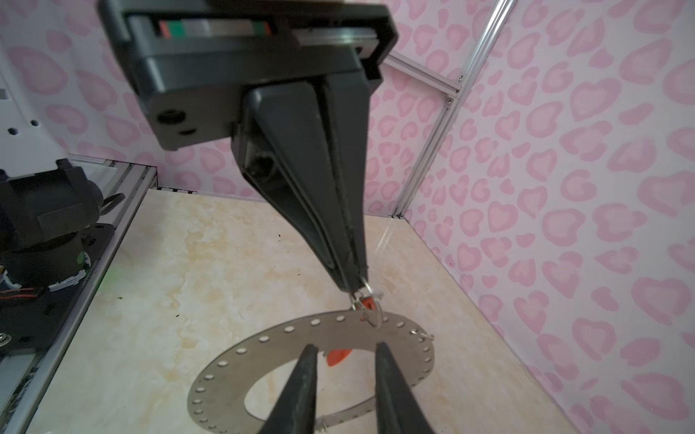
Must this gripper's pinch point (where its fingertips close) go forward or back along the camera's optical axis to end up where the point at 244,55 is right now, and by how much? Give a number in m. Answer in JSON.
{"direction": "back", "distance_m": 0.023}

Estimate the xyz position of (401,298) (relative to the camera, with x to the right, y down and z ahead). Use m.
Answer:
(0.119, 0.161, 0.521)

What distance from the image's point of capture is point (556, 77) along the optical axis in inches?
20.55

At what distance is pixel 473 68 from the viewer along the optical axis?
672 millimetres

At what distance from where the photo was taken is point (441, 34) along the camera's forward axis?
62.7 cm

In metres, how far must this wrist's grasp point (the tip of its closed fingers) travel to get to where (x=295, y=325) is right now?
0.022

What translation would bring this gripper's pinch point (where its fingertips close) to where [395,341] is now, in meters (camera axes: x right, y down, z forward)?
(0.026, 0.007, 0.027)

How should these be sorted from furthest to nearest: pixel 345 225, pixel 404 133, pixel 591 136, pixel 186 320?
pixel 404 133
pixel 591 136
pixel 186 320
pixel 345 225

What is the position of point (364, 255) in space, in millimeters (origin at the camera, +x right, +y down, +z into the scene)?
(8, 15, 102)

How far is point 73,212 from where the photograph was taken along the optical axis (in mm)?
262

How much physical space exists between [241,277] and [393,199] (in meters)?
0.596

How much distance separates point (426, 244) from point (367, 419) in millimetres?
550

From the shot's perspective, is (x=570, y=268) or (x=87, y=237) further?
(x=570, y=268)

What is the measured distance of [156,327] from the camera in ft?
1.033

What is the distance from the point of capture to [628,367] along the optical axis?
39.3 centimetres

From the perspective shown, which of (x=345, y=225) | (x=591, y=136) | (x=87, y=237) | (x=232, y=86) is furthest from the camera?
(x=591, y=136)

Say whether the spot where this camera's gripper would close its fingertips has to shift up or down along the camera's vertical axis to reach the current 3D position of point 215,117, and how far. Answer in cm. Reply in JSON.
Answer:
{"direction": "up", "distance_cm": 8.2}

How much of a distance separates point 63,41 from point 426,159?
850 mm

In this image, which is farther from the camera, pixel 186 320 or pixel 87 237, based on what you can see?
pixel 87 237

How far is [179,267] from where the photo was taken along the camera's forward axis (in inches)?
15.55

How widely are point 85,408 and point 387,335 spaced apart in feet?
1.067

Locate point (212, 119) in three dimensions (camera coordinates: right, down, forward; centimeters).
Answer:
(-4.4, -3.1, 8.1)

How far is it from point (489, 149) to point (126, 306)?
0.784 m

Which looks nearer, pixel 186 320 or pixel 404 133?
pixel 186 320

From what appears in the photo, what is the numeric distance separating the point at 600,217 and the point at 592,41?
1.070ft

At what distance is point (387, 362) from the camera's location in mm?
81

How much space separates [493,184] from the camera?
0.616 meters
